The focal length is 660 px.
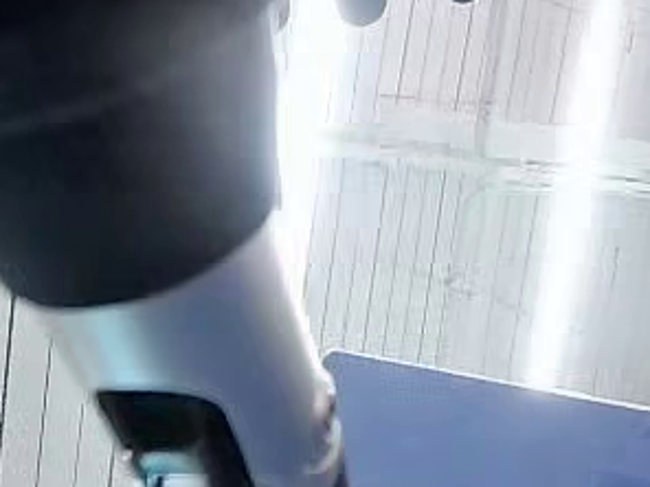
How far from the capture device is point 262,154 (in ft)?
0.203

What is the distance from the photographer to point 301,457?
0.082 m

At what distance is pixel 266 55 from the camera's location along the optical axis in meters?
0.058

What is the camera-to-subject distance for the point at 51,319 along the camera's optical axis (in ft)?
0.222

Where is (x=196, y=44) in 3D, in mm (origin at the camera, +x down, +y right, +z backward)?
(-15, -10, -49)

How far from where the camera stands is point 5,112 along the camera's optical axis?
0.158 ft

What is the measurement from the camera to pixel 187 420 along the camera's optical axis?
71mm

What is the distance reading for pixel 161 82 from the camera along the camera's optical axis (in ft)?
0.160

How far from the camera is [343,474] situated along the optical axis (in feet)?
0.305

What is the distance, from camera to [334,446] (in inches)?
3.49
